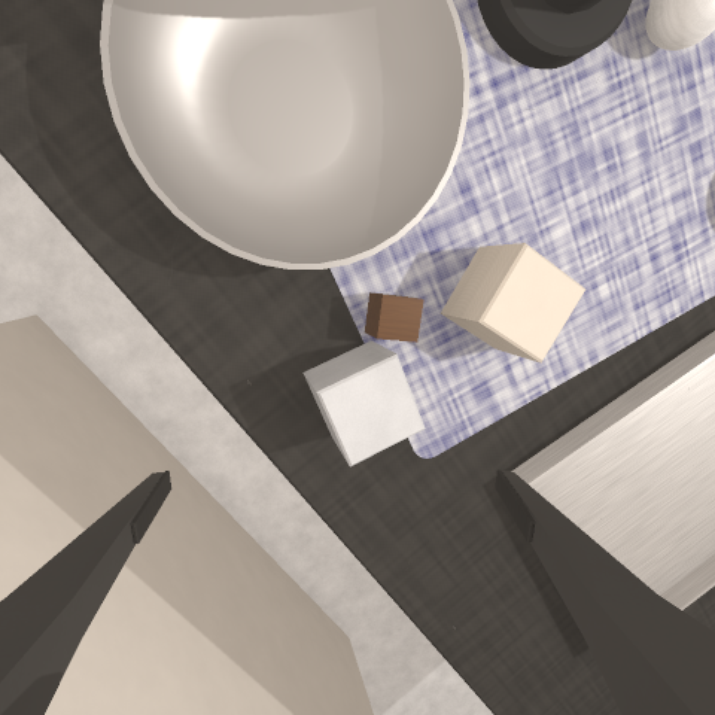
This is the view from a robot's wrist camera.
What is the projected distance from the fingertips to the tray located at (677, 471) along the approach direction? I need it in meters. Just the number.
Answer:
0.168
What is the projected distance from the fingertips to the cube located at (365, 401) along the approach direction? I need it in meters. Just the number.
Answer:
0.077
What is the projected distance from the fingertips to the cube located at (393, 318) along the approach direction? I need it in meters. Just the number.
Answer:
0.107
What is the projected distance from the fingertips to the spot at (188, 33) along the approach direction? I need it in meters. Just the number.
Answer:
0.112
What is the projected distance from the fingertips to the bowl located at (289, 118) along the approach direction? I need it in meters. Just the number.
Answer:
0.126
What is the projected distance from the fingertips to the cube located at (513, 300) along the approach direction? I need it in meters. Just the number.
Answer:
0.099
